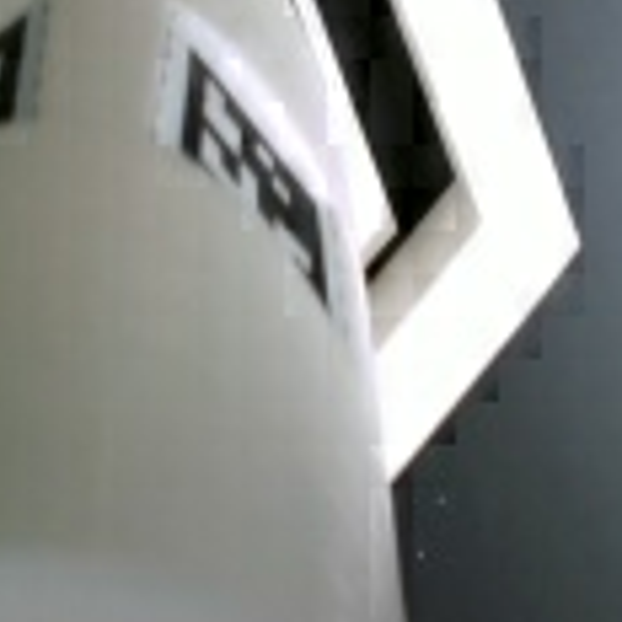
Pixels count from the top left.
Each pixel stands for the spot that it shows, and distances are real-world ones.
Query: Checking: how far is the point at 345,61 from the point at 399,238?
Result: 0.033 m
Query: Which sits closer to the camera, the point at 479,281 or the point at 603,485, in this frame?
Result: the point at 479,281
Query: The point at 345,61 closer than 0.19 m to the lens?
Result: no
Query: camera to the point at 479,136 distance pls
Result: 0.218 m
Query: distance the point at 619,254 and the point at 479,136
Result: 0.066 m
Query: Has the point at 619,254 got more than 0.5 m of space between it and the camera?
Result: no
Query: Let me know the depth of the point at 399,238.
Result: 0.248 m
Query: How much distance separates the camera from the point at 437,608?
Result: 0.272 m
